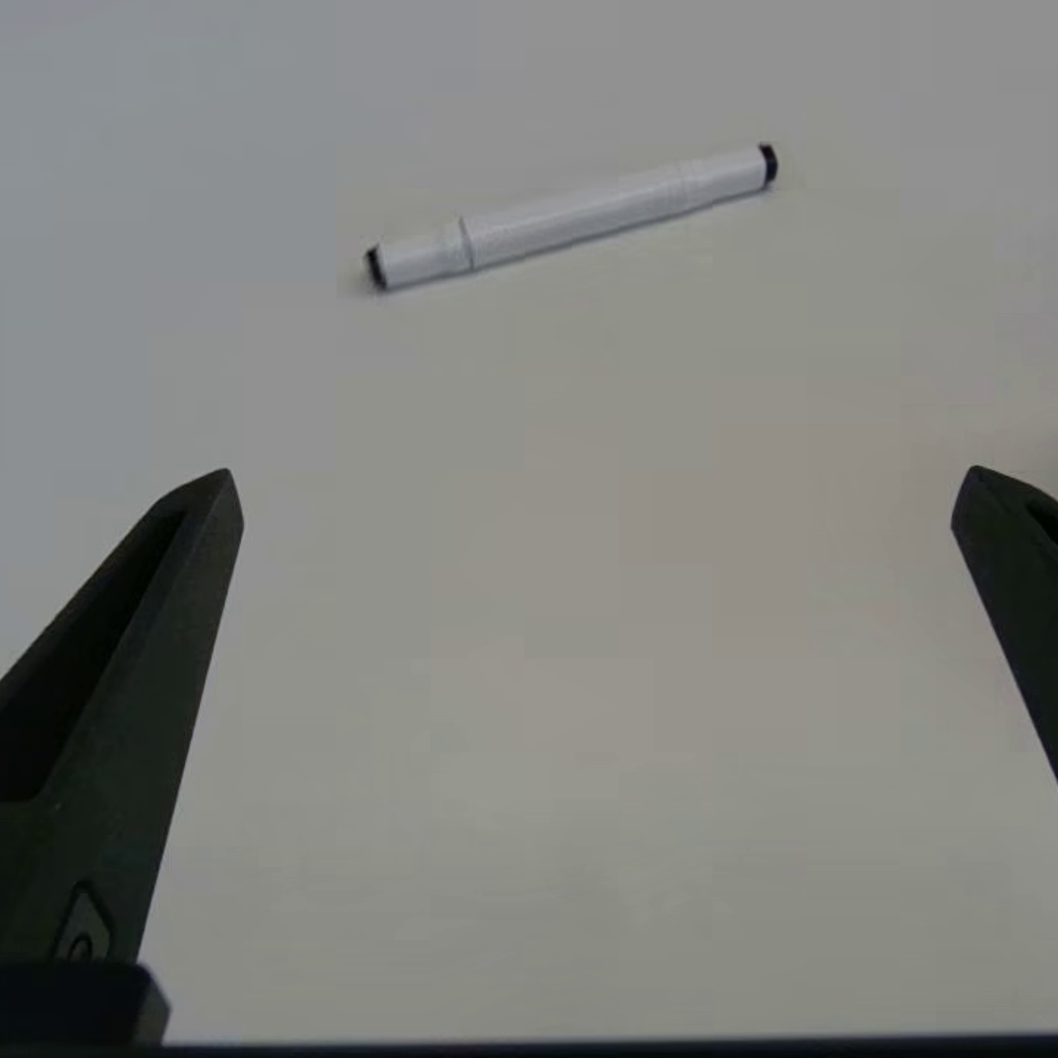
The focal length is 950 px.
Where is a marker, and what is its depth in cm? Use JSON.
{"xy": [664, 193], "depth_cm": 35.1}
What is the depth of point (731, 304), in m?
0.338
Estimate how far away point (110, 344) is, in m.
0.356
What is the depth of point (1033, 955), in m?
0.250
